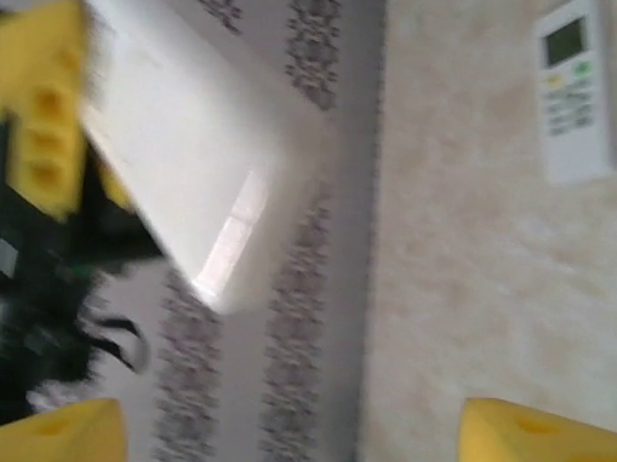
[request] Checking alignment with the long white plastic remote control: does the arm go left or right?
[reply] Right.
[request] how much further forward from the gripper tips to the long white plastic remote control
Measure in cm. Round it.
[reply] Approximately 32 centimetres.
